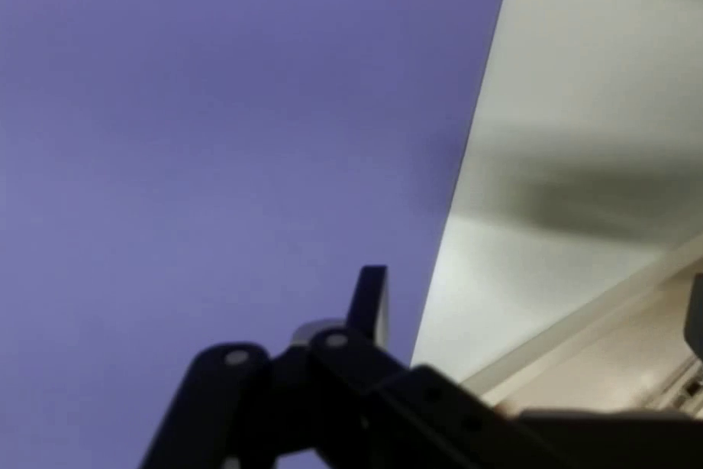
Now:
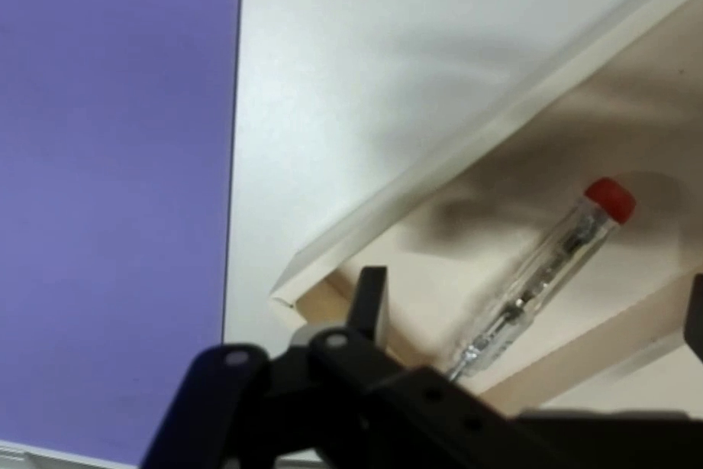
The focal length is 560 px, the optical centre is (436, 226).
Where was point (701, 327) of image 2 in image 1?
on the gripper
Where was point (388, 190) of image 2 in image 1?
[545, 337]
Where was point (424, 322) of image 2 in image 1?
hidden
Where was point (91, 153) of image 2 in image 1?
[320, 296]
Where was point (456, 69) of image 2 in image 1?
[602, 249]
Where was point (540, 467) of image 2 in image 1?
on the gripper
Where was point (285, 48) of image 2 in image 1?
[477, 230]
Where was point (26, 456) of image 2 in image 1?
out of view
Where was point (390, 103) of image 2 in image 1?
[550, 271]
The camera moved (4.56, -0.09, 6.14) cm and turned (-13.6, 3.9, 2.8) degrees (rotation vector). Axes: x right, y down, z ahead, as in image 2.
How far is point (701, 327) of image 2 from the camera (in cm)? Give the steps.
In image 1: it moves with the camera, so can't triangulate
Depth ≈ 15.2 cm
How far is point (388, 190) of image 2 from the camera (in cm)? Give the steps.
In image 1: (545, 337)
Lens distortion: small
Corrected for the turn = (545, 337) rotated by (13.6, -3.9, -2.8) degrees = (506, 198)
Shift in x = 506 − 388 = 118 px
Pixels from centre = 506 − 436 = 70 px
Depth = (focal length × move right − pixels from centre × move ahead) ÷ shift = (560 × 4.56 − 70 × 6.14) ÷ 118 = (2553.6 − 429.8) ÷ 118 = 2123.8 ÷ 118 = 18.0 cm
